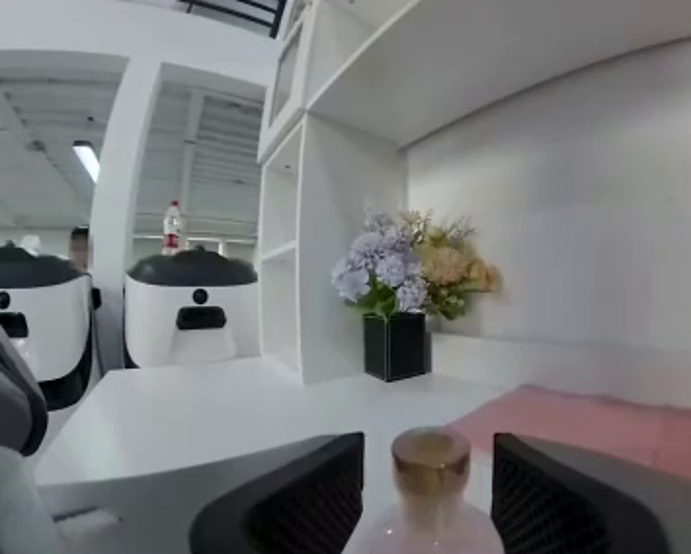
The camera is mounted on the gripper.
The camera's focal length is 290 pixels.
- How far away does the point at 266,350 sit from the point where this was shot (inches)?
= 29.7
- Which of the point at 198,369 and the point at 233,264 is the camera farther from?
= point at 233,264
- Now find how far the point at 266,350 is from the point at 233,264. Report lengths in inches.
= 21.3
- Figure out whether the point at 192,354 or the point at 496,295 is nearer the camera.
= point at 496,295
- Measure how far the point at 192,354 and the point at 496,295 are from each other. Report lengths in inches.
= 39.5
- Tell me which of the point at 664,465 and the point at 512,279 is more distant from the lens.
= point at 512,279
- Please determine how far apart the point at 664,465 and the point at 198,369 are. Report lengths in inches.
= 30.9
